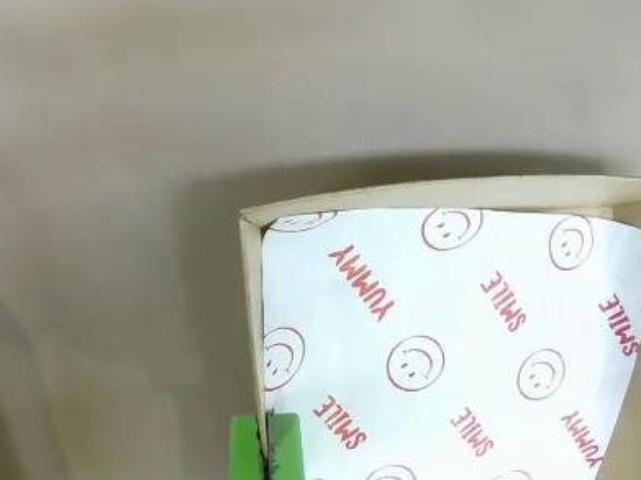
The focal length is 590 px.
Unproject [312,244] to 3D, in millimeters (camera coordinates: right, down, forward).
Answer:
(-2, 1, 150)

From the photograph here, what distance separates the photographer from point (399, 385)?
163mm

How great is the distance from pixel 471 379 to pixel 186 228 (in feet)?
0.30

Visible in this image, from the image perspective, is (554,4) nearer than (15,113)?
No

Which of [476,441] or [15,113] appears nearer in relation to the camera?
[15,113]

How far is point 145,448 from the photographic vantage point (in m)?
0.16

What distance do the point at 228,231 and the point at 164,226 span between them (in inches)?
0.66

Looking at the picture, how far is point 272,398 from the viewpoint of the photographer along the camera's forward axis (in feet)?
0.51

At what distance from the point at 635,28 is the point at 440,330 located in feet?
0.38

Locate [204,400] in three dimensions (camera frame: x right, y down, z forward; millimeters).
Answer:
(-33, 45, 161)

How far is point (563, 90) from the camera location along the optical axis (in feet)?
0.54

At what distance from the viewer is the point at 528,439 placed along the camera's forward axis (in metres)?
0.18

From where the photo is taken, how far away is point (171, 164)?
0.15 meters

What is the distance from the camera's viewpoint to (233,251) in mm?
155

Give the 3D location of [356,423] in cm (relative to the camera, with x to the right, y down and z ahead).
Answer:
(1.1, 5.2, 16.3)

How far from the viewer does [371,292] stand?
15.6 centimetres

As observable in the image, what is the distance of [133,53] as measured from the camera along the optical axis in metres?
0.14

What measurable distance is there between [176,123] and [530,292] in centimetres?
10.9

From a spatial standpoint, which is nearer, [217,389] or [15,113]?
[15,113]

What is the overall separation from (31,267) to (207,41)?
0.249 feet
